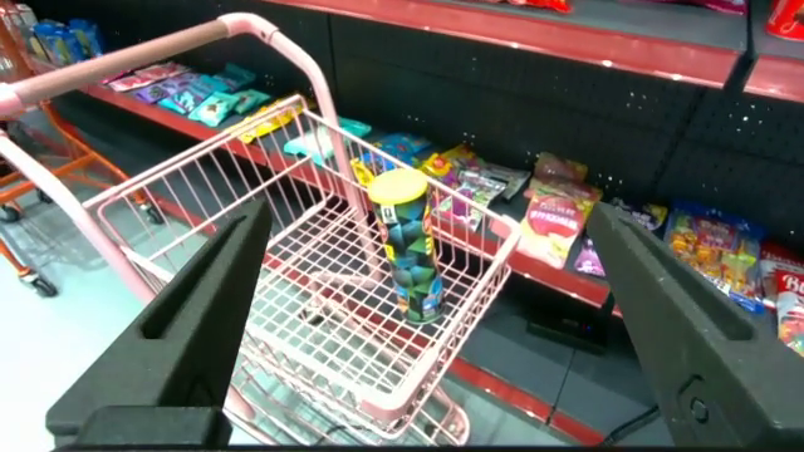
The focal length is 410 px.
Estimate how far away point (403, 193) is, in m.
0.448
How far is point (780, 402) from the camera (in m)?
0.063
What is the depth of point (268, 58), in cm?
120.8
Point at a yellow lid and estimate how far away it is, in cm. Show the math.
Pixel: (397, 186)
Edge pixels: (368, 194), (426, 179)
Span in the image = √((426 − 368)² + (194 − 179)²) = 60 px
Physical span ≈ 6.8 cm
Distance = focal length × physical span / span in the image = 410 × 6.8 / 60 = 46.5 cm
